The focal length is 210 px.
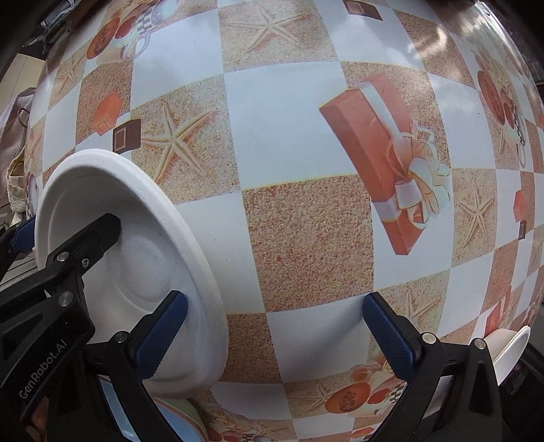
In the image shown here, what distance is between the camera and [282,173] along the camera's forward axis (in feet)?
0.29

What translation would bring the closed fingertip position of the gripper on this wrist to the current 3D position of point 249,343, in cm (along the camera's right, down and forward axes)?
(-1.5, 2.7, -2.1)

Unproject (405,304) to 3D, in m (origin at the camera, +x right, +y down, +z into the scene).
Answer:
(0.077, 0.043, 0.101)

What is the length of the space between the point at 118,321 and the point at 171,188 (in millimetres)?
102

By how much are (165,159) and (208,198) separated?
3.0 centimetres

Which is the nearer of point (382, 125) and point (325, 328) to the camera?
point (382, 125)

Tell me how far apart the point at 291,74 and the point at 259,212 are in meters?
0.07

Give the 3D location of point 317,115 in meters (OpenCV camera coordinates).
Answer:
(0.019, -0.052, 0.083)

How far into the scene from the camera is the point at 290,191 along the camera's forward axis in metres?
0.09

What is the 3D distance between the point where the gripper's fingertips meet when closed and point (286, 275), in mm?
35

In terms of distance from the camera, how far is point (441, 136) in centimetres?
8.0

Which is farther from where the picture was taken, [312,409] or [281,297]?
[312,409]

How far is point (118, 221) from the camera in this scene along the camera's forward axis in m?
0.10

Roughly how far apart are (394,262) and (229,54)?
137mm

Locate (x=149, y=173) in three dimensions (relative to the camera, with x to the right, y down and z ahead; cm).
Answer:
(-6.3, -3.0, 9.0)

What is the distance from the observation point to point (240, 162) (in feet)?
0.29

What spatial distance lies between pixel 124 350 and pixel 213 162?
3.43 inches

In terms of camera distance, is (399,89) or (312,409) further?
(312,409)

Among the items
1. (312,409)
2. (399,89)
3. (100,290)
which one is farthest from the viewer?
(312,409)

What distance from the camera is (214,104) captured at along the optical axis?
82 mm

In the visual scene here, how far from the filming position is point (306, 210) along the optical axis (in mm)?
92

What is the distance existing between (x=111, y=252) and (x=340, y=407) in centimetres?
20.9

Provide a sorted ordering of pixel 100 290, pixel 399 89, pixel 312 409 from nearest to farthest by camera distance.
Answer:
pixel 399 89 < pixel 100 290 < pixel 312 409

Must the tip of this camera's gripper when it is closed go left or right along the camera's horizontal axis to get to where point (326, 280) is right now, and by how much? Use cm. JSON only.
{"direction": "right", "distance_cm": 2.5}

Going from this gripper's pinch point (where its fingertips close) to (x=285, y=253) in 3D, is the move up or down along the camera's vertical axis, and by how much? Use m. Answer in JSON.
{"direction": "up", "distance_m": 0.027}

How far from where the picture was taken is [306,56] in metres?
0.08

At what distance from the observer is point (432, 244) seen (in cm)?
9.3
